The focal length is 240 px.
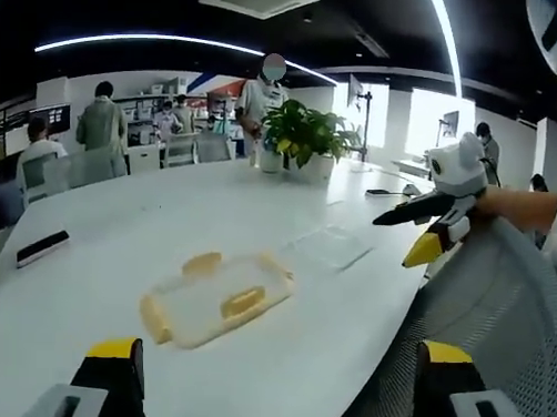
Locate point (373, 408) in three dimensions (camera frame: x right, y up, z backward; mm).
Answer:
(86, -177, -141)

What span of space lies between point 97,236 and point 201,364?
394 mm

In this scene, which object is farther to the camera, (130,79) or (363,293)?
(130,79)

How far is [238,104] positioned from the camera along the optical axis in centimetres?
164.3

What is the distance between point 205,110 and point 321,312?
5.230 metres

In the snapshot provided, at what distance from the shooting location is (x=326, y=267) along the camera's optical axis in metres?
0.362

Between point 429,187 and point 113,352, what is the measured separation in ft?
5.149

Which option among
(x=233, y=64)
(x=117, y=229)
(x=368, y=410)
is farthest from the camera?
(x=233, y=64)

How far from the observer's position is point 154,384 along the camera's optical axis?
0.146 meters

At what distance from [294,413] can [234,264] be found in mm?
242

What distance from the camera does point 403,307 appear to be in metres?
0.273

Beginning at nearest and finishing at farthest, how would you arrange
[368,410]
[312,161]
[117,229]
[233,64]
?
[368,410] < [117,229] < [312,161] < [233,64]

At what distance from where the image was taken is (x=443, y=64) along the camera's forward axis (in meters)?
3.493

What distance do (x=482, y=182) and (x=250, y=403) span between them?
1.177ft

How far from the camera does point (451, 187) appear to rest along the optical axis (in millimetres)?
247

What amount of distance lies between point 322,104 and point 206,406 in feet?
22.801

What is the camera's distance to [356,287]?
0.316m

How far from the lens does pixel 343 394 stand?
15.7 centimetres

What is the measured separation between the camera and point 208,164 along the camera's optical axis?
1255 millimetres

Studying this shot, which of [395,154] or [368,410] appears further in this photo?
[395,154]

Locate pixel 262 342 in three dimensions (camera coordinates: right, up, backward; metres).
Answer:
(-0.018, -0.139, -0.217)

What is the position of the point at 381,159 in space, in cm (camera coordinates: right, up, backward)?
(240.1, 121.2, -511.0)

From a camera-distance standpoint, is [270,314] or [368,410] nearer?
[368,410]
